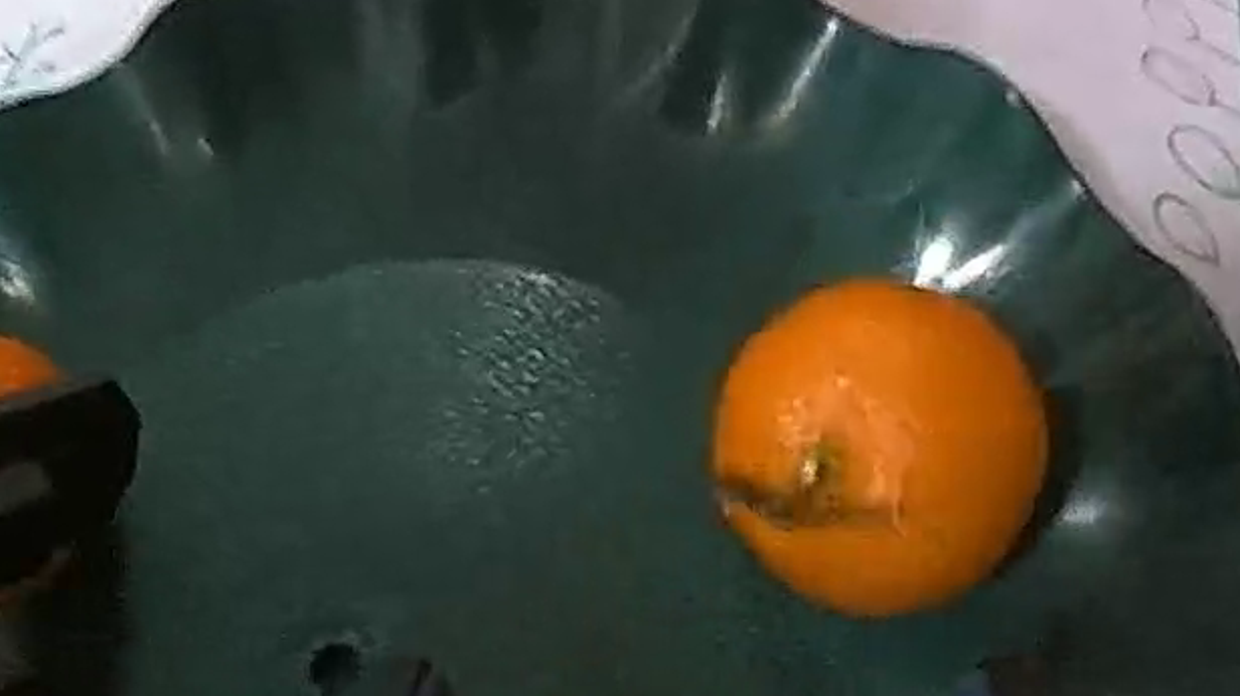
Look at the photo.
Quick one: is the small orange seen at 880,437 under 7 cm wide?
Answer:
Yes.
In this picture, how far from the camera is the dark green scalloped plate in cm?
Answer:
19.2
